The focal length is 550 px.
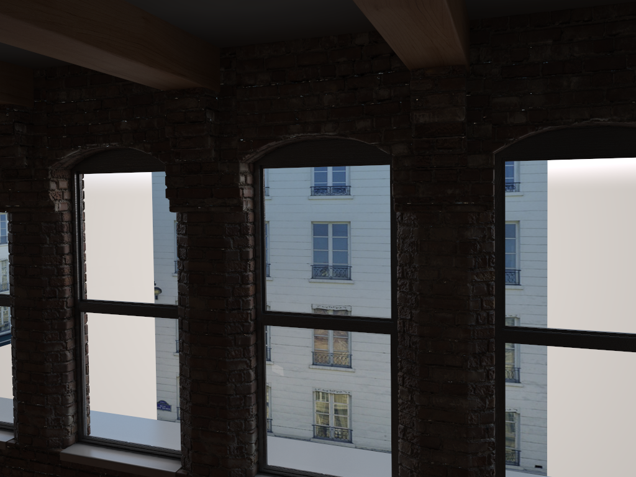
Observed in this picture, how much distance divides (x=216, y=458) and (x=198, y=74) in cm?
238

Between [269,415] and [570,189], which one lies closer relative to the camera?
[570,189]

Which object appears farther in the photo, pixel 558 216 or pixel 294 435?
pixel 294 435

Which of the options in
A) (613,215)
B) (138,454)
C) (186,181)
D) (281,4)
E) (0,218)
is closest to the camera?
(281,4)

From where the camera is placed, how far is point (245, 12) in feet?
8.85

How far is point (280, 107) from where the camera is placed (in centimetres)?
323

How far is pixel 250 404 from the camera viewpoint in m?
3.49

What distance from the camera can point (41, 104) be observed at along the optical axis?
381cm

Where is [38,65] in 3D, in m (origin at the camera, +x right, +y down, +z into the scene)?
(-1.89, -1.00, 3.73)

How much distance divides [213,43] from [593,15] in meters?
2.04

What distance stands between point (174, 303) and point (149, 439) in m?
0.99

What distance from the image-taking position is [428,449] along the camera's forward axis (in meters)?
3.06

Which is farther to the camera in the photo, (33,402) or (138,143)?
(33,402)

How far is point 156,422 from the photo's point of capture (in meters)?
3.85

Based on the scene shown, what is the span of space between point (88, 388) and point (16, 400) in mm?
563

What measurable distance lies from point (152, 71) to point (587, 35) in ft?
7.07

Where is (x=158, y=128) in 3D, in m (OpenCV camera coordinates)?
(-1.02, -0.54, 3.52)

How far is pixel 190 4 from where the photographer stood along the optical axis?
2573 millimetres

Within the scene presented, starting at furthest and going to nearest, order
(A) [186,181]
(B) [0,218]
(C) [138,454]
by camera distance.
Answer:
1. (B) [0,218]
2. (C) [138,454]
3. (A) [186,181]

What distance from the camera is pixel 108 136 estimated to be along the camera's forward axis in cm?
364

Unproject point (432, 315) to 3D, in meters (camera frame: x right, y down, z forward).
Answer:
(0.63, 0.56, 3.03)

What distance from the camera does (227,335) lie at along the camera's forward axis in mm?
3453

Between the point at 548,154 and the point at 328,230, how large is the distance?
4.33 feet
